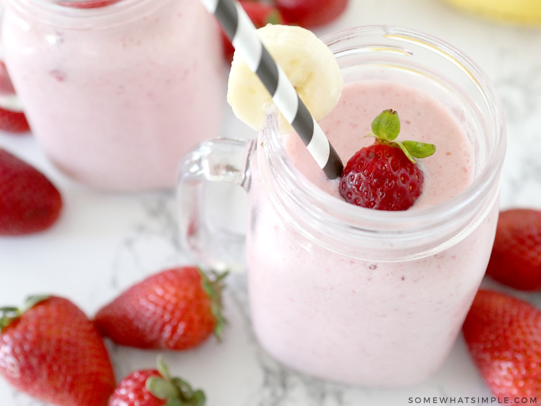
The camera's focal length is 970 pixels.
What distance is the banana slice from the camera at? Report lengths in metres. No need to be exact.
around 0.27 m
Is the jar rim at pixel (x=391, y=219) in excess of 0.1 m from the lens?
yes
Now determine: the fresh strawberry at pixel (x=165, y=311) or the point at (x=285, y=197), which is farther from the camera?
the fresh strawberry at pixel (x=165, y=311)
